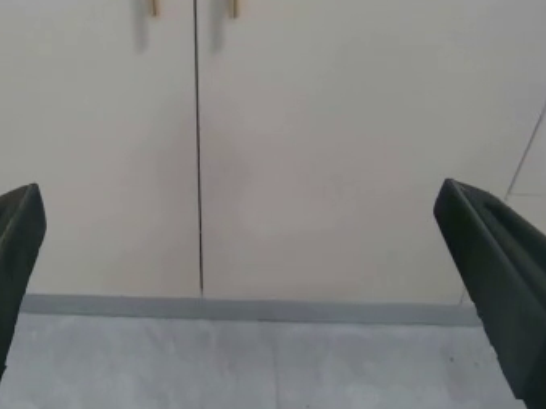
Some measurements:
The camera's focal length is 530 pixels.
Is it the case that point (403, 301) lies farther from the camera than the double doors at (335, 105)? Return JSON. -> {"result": true}
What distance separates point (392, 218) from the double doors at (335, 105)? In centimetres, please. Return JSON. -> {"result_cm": 21.1}
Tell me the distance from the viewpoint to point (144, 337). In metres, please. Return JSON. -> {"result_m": 0.915}
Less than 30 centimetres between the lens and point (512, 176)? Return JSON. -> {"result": false}
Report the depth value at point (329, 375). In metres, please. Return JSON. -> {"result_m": 0.891}
